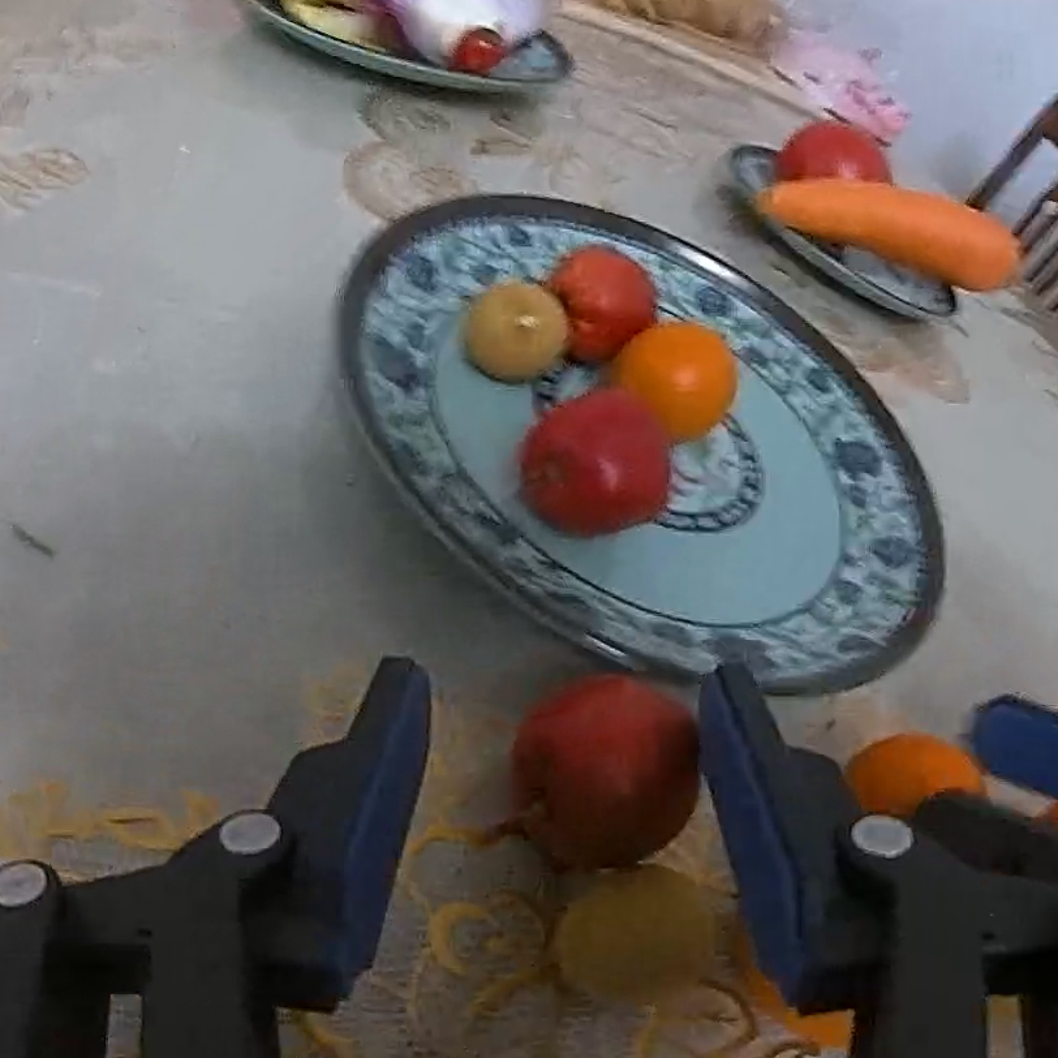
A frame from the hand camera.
farther from lens, the large blue-and-white patterned plate near column 804, row 618 or the dark red apple near column 605, row 790: the large blue-and-white patterned plate
the small yellowish round fruit near column 517, row 327 depth: 0.186 m
the small yellowish round fruit near column 517, row 327 width, estimated: 0.027 m
estimated 3D distance, the small yellow-green fruit near column 635, row 930 to the small yellowish round fruit near column 517, row 327: 0.133 m
